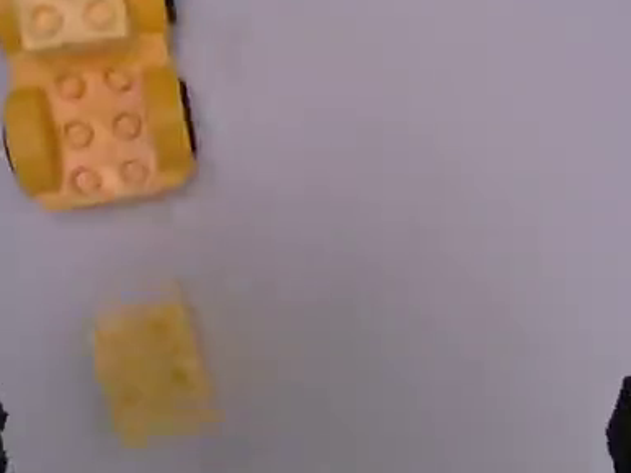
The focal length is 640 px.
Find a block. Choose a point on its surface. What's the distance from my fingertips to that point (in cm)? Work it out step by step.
Where the fingertips would meet: at (310, 416), depth ~ 9.5 cm
Block: at (149, 369), depth ~ 20.8 cm
Ahead = object depth - fingertip depth = 20.8 - 9.5 = 11.3 cm
Right of the fingertips ~ -5.2 cm
Down from the fingertips ~ 2.6 cm
Total distance = sqrt(ahead**2 + right**2 + down**2) = sqrt(11.3**2 + (-5.2)**2 + 2.6**2) = 12.7 cm
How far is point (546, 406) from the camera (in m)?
0.246
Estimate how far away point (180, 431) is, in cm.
22.8
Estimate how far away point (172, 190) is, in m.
0.232
